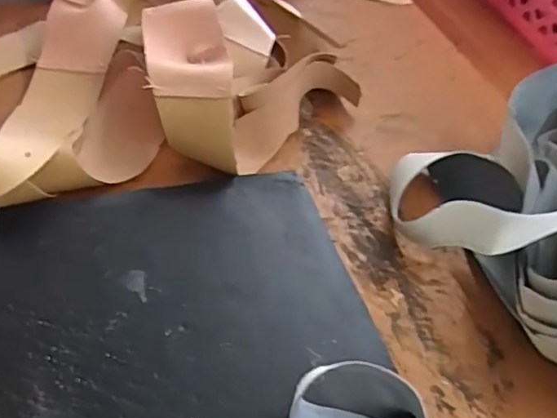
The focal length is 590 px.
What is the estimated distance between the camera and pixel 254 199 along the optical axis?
0.439 metres

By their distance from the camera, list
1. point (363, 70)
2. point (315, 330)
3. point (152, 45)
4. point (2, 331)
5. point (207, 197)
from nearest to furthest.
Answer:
point (2, 331), point (315, 330), point (207, 197), point (152, 45), point (363, 70)

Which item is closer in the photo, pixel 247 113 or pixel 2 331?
pixel 2 331

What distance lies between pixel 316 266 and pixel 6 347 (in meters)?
0.199

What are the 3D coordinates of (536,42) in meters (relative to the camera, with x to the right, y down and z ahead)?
(0.268, -0.170, 0.649)

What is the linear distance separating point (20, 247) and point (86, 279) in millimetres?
53

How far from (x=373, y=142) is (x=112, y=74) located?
0.761 feet

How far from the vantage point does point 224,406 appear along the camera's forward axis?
32.3cm

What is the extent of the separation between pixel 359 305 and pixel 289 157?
0.549 feet

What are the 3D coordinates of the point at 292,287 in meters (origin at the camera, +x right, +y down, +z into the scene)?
(0.009, 0.052, 0.385)

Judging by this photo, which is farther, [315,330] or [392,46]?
[392,46]

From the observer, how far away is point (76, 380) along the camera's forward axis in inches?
12.51

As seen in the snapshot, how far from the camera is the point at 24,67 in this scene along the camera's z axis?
51.8 cm

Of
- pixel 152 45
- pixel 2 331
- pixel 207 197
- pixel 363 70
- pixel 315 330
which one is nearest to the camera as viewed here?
pixel 2 331

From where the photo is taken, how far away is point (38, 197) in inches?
15.98

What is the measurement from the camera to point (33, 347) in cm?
32.7

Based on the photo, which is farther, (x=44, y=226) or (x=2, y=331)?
(x=44, y=226)

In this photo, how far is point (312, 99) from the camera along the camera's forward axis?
0.553 m

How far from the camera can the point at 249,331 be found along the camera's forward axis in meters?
0.359

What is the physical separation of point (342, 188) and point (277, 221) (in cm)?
8.5

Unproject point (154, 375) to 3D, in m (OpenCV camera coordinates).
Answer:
(-0.071, 0.095, 0.327)

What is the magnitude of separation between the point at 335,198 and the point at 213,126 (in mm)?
113

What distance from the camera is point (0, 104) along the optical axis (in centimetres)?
49.2
